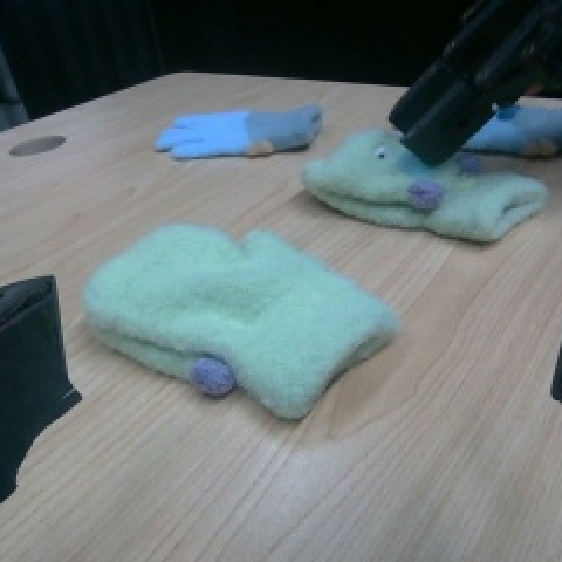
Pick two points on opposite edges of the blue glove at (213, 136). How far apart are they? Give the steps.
True size: about 12.8 cm
Endpoints: (157, 141), (318, 127)
Size in pixels = sqrt((318 - 157)^2 + (141 - 127)^2) = 162 px
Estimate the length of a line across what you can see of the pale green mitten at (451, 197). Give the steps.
True size: about 10.9 cm
Endpoints: (318, 159), (526, 219)
Size in pixels = sqrt((526 - 318)^2 + (219 - 159)^2) = 216 px
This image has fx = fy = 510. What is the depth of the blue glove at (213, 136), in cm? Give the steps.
Depth = focal length * true size / size in pixels = 510 * 12.8 / 162 = 40.3 cm
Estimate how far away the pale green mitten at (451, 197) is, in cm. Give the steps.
Depth = focal length * true size / size in pixels = 510 * 10.9 / 216 = 25.7 cm
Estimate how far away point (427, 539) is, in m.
0.13
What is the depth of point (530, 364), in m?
0.18
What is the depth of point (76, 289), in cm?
24.7
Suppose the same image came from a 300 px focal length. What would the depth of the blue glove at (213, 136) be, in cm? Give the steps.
Depth = focal length * true size / size in pixels = 300 * 12.8 / 162 = 23.7 cm
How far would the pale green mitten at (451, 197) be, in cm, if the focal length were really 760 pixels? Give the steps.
Depth = focal length * true size / size in pixels = 760 * 10.9 / 216 = 38.4 cm
